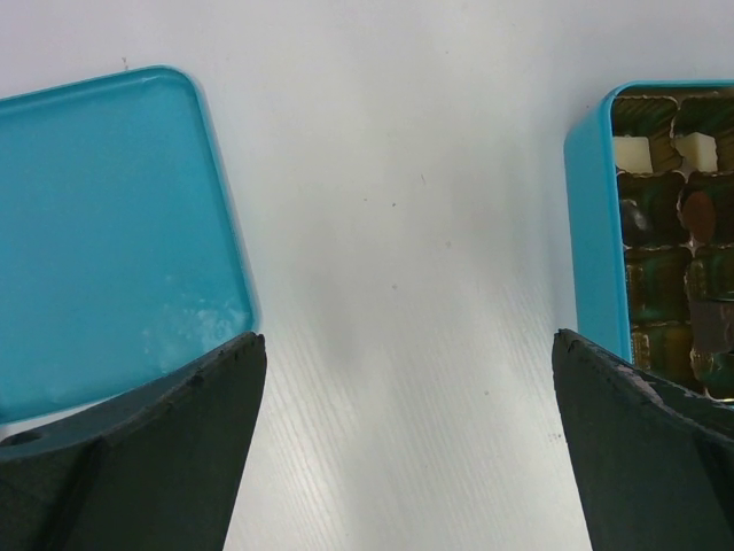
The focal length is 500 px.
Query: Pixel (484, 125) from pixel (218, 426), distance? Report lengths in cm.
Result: 26.5 centimetres or so.
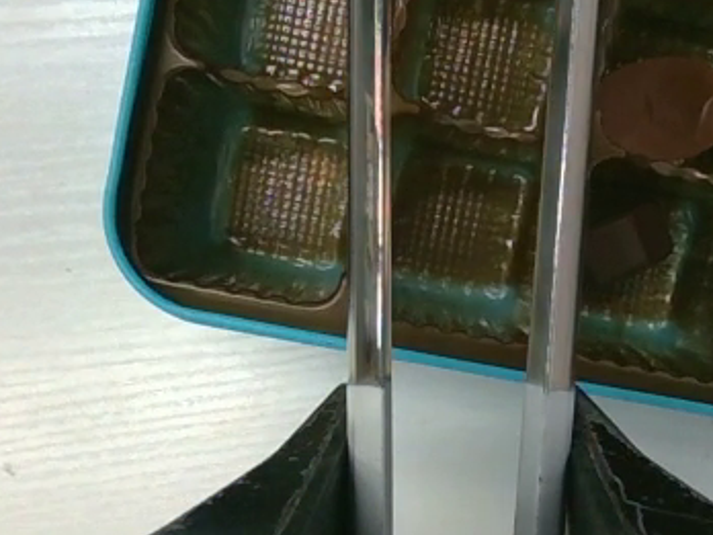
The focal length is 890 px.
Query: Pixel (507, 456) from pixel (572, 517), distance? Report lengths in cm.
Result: 11.9 centimetres or so.
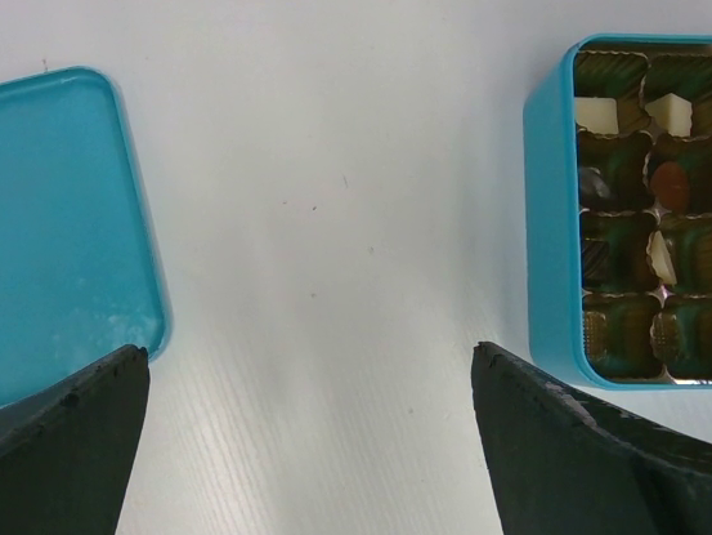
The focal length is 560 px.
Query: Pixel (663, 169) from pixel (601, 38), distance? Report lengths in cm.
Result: 7.8 centimetres or so.
